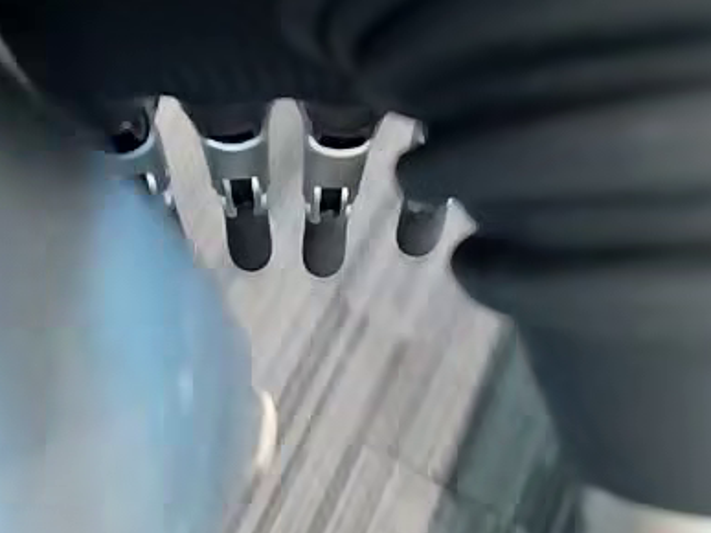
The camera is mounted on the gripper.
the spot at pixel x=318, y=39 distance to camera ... 69 millimetres
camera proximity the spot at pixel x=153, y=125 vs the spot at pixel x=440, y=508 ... the spot at pixel x=153, y=125
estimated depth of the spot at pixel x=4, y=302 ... 90 millimetres
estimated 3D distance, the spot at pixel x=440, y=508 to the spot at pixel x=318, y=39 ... 469 millimetres
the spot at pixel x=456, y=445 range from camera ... 485 millimetres
